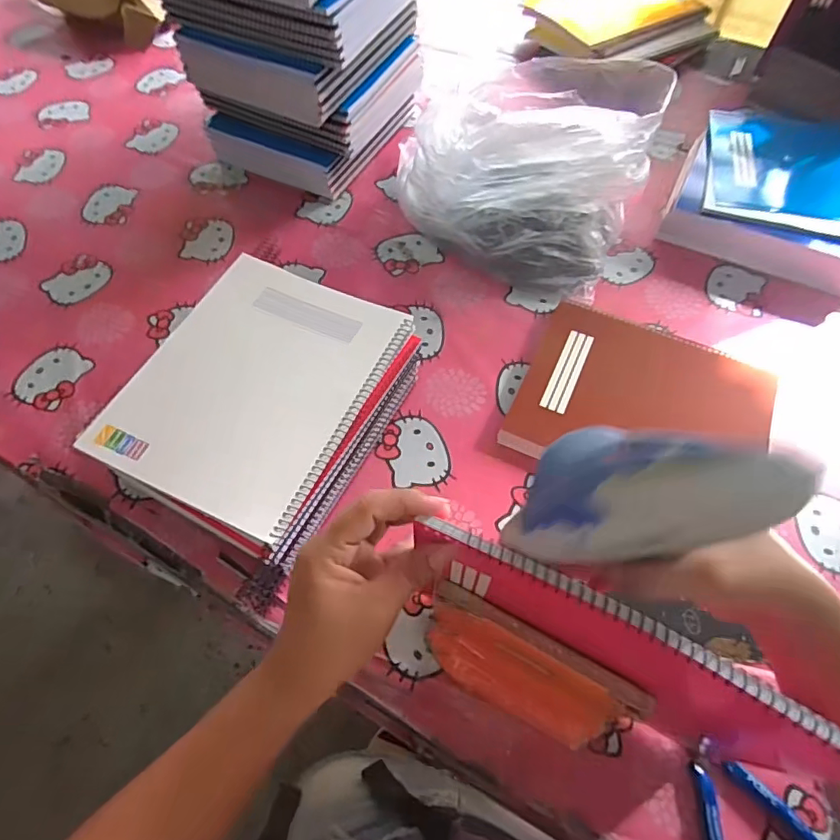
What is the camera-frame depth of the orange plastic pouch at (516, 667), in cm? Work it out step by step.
Opposite edges: (433, 608), (627, 721)
Real span across the view ≈ 18.4 cm
Span in pixels = √((627 - 433)² + (721 - 608)²) = 225 px
Focal length ≈ 520 px
Distance from the camera = focal length × real span / span in pixels = 520 × 18.4 / 225 = 42.5 cm
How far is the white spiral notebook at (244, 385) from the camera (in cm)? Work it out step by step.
Opposite edges: (310, 281), (175, 501)
Real span across the view ≈ 23.6 cm
Span in pixels = √((310 - 175)² + (501 - 281)²) = 258 px
Distance from the camera = focal length × real span / span in pixels = 520 × 23.6 / 258 = 47.6 cm
